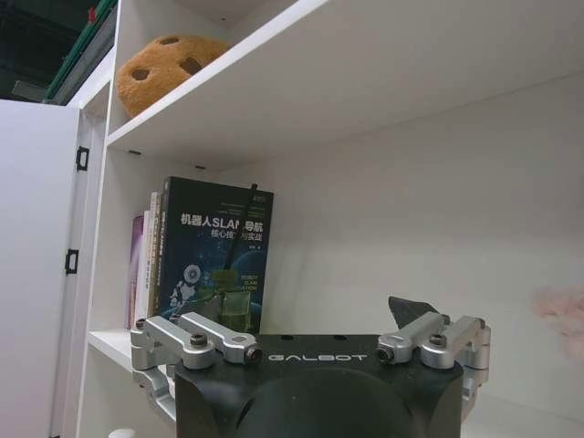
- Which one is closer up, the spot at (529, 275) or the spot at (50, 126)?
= spot at (529, 275)
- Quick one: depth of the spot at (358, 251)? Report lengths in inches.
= 19.9
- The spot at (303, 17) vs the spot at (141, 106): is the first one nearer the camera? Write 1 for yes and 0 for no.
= 1
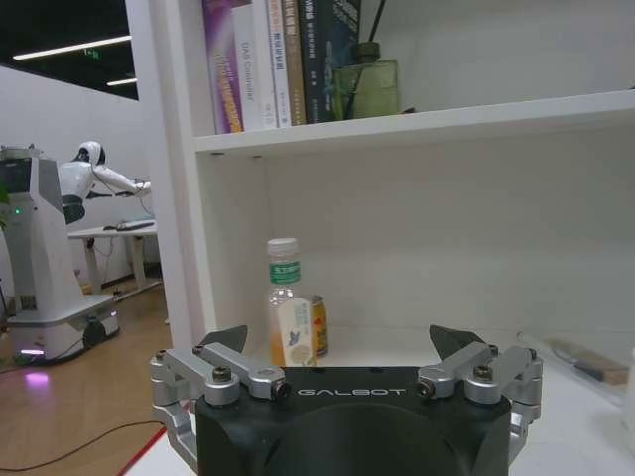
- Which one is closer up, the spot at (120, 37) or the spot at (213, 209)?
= spot at (213, 209)
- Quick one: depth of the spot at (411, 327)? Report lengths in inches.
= 27.9
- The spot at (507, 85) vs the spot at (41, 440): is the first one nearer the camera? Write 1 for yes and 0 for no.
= 1
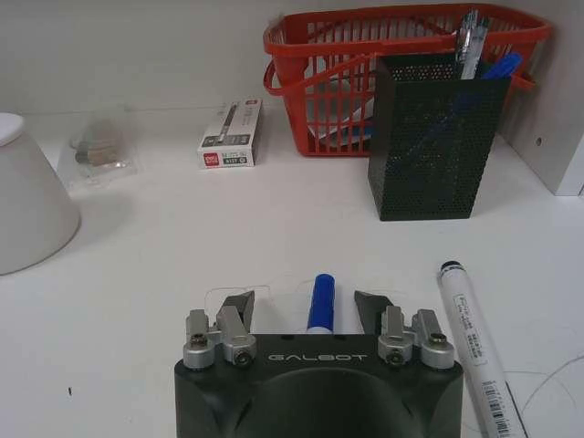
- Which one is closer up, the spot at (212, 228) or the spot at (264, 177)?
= spot at (212, 228)
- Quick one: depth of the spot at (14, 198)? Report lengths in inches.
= 9.9
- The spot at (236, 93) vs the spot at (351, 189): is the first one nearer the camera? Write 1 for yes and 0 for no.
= 0
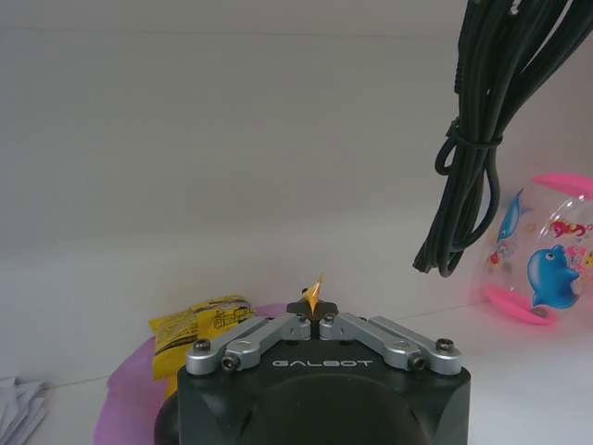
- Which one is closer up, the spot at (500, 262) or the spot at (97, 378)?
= spot at (97, 378)
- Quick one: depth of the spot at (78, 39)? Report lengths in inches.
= 12.0
